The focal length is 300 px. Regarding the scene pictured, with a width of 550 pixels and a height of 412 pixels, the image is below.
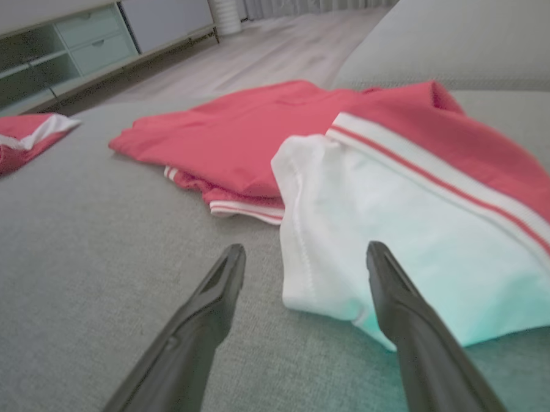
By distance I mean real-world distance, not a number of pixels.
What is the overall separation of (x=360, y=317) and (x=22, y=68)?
2214 mm

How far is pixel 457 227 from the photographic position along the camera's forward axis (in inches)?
5.19

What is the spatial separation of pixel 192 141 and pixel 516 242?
0.248m

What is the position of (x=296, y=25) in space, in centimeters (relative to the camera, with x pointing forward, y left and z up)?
(299.2, -20.8, 172.8)

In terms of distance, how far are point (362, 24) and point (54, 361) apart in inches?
115.93

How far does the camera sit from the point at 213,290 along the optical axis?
0.084 m

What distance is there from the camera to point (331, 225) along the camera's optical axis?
0.146m

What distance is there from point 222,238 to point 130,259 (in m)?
0.061

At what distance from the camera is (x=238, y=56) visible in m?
2.374

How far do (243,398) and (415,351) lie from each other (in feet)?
0.278

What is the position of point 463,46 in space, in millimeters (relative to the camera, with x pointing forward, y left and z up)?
(474, -305, 259)

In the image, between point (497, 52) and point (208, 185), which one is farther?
point (497, 52)

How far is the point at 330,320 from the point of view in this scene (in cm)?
13.3

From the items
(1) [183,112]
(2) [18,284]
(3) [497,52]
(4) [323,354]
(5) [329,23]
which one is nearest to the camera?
(4) [323,354]

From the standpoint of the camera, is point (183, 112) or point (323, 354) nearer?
point (323, 354)

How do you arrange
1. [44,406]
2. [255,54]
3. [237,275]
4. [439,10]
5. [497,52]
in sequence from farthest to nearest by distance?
1. [255,54]
2. [439,10]
3. [497,52]
4. [44,406]
5. [237,275]

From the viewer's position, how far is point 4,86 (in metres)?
1.691

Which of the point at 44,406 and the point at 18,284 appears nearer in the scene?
the point at 44,406

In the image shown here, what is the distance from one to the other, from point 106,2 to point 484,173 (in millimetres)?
2469

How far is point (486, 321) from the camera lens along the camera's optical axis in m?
0.109

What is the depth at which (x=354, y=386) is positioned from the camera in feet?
0.367

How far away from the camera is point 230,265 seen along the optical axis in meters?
0.094

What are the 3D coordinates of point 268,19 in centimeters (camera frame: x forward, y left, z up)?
(360.5, 6.6, 213.5)
